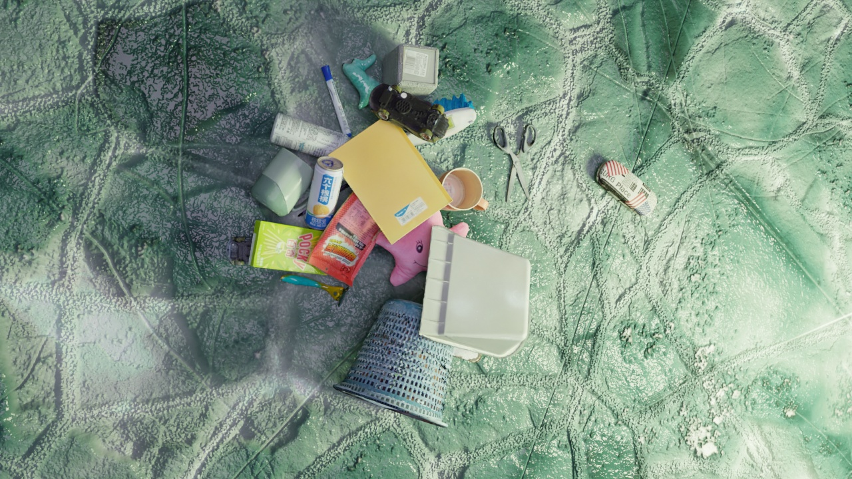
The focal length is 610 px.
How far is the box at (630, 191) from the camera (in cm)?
136.9
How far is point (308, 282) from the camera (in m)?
1.173
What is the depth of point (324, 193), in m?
1.113
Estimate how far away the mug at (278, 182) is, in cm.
114.8
